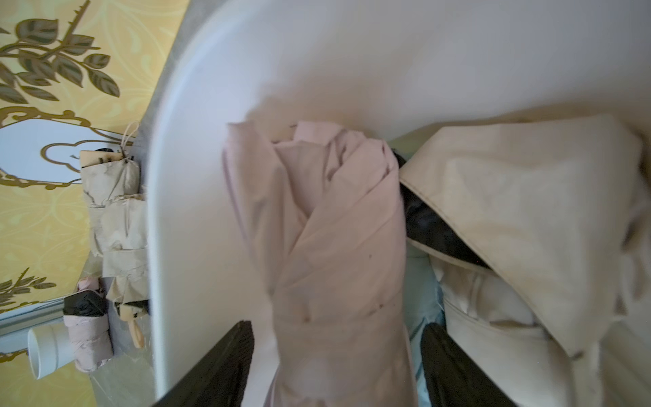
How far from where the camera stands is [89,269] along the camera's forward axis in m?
0.548

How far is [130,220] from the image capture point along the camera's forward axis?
11.98 inches

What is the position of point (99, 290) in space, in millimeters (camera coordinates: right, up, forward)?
(-500, -172, 489)

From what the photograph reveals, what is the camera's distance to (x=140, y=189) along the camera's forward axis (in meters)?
0.389

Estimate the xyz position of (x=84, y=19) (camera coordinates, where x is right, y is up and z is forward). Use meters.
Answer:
(-0.306, 0.211, 0.281)

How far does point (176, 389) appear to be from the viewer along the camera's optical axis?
0.202 ft

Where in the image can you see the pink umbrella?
(328, 228)

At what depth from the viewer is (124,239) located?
0.306 meters

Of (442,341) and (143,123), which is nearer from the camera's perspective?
(442,341)

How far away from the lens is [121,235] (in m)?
0.305

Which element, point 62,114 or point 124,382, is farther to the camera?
point 124,382

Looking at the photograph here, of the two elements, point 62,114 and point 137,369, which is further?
point 137,369

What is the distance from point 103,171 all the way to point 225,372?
1.370ft

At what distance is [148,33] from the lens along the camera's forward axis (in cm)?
32.4

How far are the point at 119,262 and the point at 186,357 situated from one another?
316 mm

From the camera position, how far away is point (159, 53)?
0.347m

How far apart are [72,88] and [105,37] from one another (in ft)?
0.280

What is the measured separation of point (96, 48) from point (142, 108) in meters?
0.093
